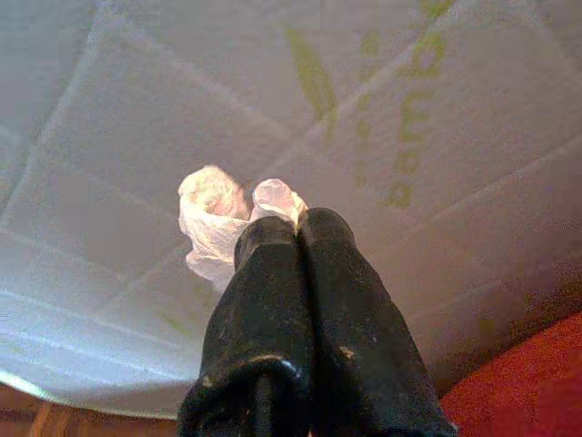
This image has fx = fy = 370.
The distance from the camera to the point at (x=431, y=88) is 7.2 in.
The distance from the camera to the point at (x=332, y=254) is 2.8 in.
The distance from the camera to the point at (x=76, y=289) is 14.0 in.
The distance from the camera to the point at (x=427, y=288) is 13.2 in.
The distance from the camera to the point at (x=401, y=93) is 7.3 in.
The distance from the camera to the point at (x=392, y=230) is 10.7 in.
